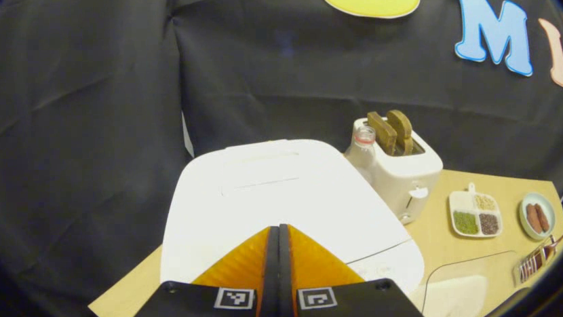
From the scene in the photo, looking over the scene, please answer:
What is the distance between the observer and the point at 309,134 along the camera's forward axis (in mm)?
722

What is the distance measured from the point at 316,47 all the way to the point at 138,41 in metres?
0.58

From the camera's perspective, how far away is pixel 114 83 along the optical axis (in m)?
0.47

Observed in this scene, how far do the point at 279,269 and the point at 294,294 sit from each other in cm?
2.3

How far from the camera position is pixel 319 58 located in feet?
1.84

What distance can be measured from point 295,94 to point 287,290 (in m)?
0.64

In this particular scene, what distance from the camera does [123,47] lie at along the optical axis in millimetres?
446

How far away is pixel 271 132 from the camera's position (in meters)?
0.77

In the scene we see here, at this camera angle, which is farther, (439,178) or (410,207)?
(439,178)

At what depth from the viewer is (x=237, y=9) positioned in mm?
520

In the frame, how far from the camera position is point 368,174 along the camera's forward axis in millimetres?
375

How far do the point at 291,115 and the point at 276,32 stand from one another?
1.014 ft

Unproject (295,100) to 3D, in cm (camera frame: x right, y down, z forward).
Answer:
(4.5, -20.9, 66.2)

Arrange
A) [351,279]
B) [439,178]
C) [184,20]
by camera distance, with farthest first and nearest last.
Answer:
[184,20]
[439,178]
[351,279]

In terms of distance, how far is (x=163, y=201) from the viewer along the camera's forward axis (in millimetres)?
749

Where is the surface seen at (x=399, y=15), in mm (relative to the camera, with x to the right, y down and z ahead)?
(327, -423, 393)

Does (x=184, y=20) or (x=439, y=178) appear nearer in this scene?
(x=439, y=178)
